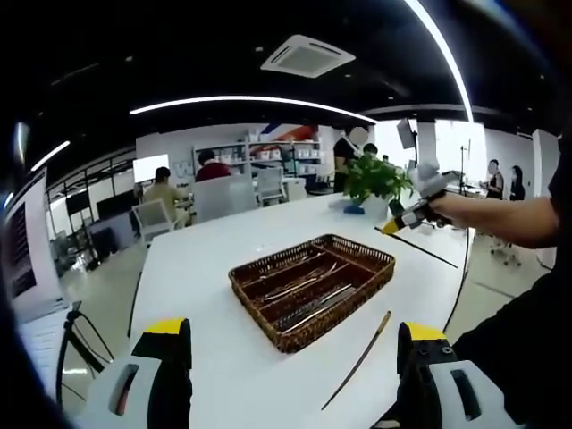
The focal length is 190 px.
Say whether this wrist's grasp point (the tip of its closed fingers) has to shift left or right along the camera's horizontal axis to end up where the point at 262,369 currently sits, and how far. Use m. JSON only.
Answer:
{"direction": "left", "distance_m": 0.052}

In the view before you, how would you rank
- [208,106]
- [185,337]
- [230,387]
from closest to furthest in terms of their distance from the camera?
[185,337] < [230,387] < [208,106]

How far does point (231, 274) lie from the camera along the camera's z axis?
42.9 centimetres

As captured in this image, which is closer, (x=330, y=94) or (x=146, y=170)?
(x=146, y=170)

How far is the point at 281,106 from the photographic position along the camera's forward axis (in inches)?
156.70

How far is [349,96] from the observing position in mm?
3378

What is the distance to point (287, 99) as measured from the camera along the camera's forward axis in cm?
337.8

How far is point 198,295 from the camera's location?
1.391ft

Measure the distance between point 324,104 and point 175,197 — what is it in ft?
13.130

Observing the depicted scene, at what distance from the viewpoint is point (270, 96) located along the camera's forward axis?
324.6 cm

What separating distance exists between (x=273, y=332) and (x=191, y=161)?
4.589 metres

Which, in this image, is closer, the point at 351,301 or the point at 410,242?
the point at 351,301

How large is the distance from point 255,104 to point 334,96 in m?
1.858

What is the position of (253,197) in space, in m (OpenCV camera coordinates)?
(-0.311, -0.236, 1.329)

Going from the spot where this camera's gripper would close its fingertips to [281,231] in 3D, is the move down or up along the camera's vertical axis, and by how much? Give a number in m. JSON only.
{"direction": "up", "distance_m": 0.049}

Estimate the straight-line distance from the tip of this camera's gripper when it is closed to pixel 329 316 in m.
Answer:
0.213

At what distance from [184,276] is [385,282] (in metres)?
0.577

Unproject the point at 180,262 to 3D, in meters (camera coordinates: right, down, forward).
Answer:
(-0.423, 0.116, 0.594)

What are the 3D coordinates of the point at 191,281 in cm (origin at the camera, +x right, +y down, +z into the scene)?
(-30.8, 14.8, 48.2)

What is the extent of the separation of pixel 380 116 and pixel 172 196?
215.37 inches

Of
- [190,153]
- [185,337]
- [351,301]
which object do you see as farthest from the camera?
[190,153]

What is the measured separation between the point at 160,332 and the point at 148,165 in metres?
3.158

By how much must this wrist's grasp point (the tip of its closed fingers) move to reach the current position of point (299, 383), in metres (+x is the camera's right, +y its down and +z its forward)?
(0.008, 0.179, 0.091)

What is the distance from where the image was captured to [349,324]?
32.2 cm

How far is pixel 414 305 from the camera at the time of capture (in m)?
0.335

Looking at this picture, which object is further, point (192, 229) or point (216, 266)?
point (192, 229)

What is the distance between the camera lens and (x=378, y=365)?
0.739ft
